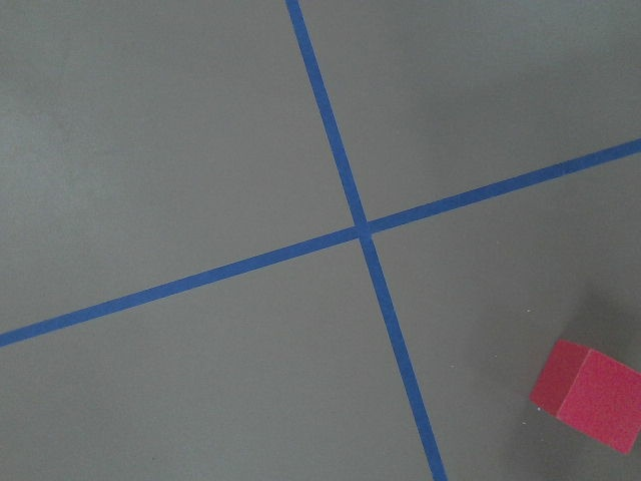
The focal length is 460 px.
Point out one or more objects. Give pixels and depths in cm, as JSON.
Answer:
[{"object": "red block", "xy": [592, 397], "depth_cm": 29.7}]

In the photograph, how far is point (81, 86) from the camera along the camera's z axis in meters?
0.391

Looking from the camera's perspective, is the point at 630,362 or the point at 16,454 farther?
the point at 16,454

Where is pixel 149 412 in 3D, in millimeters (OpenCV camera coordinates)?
(-135, 134, 367)

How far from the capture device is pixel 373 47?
37.6 centimetres

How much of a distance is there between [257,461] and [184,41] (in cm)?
34.4

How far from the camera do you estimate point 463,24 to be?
1.220ft

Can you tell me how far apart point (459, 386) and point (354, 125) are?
8.57 inches

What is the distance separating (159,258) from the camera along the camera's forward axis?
37.6 cm

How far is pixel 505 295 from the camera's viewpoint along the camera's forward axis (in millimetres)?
354

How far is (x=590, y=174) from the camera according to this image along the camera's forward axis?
356 mm

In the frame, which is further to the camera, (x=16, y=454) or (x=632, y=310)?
(x=16, y=454)

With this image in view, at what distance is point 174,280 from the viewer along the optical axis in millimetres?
373

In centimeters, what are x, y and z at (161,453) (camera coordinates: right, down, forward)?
(-12.5, 16.5, 36.4)

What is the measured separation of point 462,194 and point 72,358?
0.337 metres

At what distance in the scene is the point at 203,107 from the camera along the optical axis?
38.2cm

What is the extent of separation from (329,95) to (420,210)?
11.8 cm
